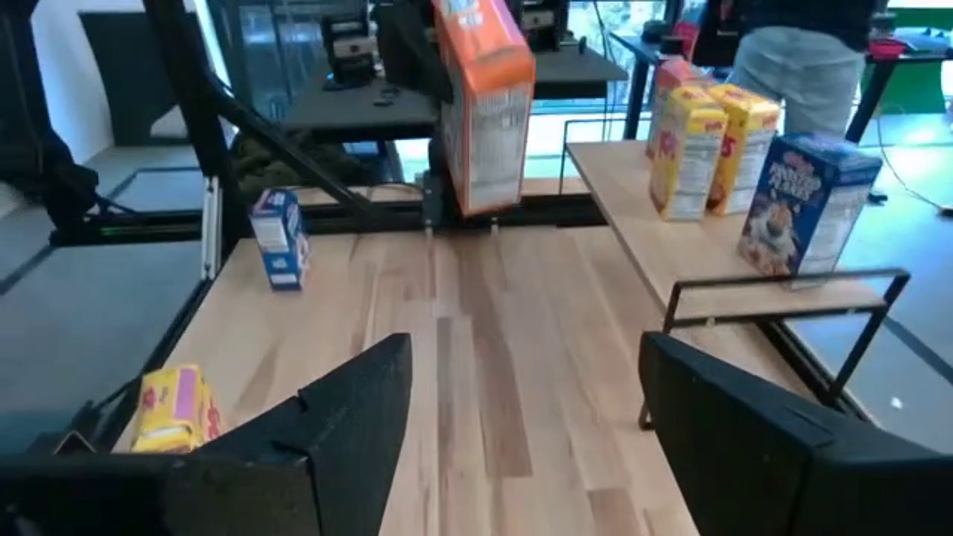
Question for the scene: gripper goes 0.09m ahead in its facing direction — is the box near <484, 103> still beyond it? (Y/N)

Y.

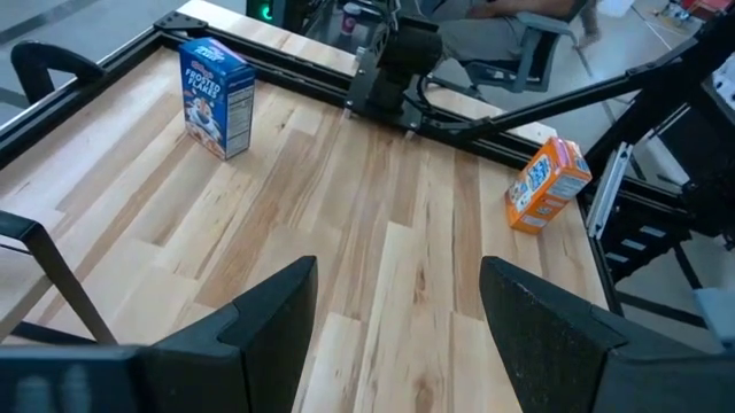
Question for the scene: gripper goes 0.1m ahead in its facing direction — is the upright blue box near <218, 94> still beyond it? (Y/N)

Y.

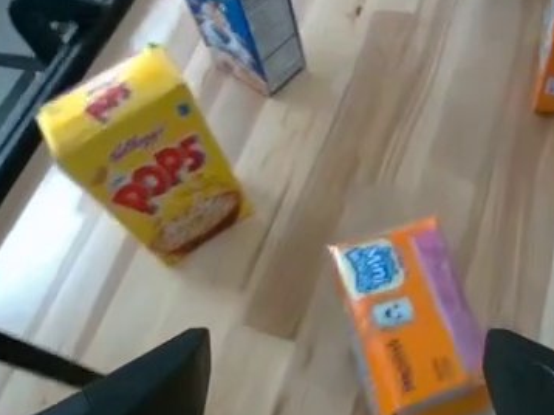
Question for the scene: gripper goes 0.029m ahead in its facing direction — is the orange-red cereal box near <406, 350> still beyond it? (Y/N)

Y.

